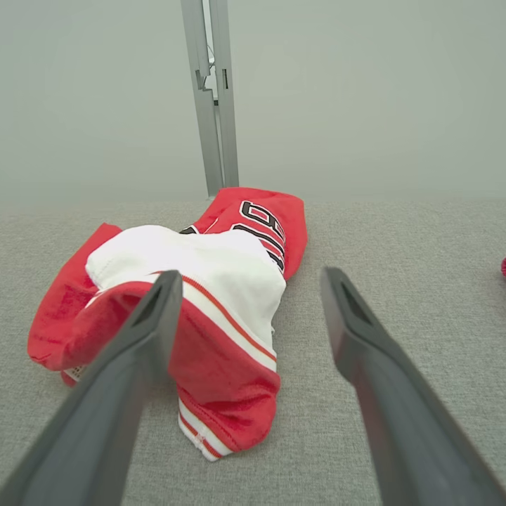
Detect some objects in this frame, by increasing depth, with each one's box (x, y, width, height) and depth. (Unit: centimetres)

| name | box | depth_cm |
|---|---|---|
| red cloth garment | [27, 188, 280, 272] | 21.9 |
| red and white jersey | [181, 188, 126, 92] | 31.9 |

